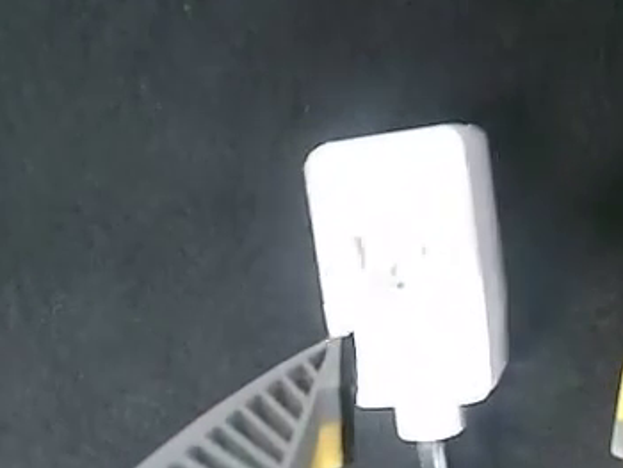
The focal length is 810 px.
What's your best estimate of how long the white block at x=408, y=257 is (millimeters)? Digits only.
59
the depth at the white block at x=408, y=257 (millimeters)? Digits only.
146
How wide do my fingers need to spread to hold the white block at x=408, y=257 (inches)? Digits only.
1.3
